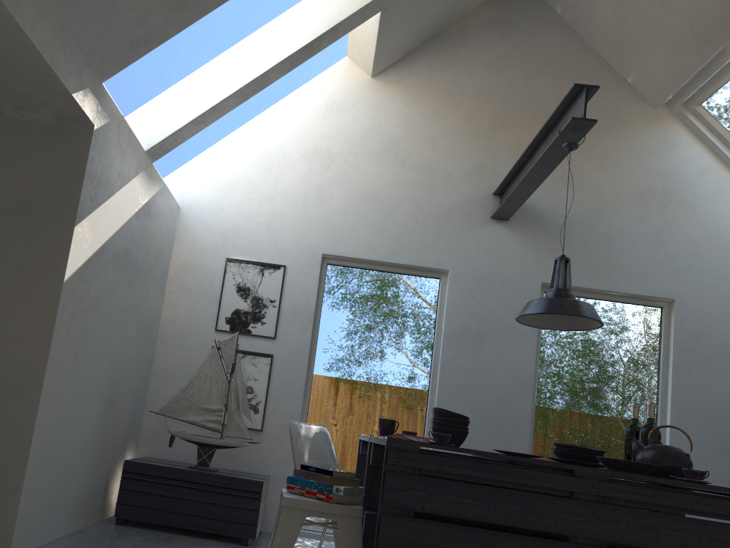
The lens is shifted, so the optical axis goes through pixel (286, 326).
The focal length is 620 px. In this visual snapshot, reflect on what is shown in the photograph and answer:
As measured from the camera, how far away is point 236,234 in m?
4.91

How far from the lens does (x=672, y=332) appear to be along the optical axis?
4.64m

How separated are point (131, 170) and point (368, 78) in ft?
7.64

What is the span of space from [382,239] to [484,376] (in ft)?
4.22

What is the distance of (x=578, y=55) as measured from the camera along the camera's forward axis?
5011 millimetres

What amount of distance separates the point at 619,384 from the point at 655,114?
84.8 inches

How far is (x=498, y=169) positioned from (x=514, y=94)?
25.6 inches

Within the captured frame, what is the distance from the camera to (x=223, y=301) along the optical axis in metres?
4.82

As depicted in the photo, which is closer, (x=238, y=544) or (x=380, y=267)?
(x=238, y=544)

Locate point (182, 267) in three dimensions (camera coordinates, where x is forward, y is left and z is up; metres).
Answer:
(4.89, 0.82, 0.47)

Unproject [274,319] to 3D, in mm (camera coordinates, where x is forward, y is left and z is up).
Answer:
(4776, 100, 61)

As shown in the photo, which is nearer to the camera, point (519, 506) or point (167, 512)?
point (519, 506)

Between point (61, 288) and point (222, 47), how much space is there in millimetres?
10632

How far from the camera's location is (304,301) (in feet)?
15.7

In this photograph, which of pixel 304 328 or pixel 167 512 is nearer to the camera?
pixel 167 512

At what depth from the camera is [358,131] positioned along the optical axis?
5.00 meters

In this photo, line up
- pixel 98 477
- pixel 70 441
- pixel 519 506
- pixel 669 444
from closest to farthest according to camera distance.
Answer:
1. pixel 519 506
2. pixel 70 441
3. pixel 98 477
4. pixel 669 444

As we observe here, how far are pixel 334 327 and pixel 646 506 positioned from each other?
2821 mm

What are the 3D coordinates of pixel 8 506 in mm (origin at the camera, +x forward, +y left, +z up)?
(2876, 1299, -825)

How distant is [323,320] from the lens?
486 centimetres

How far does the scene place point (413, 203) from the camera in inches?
192

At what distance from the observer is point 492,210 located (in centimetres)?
484

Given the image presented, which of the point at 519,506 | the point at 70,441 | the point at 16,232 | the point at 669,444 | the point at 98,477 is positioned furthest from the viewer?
the point at 669,444
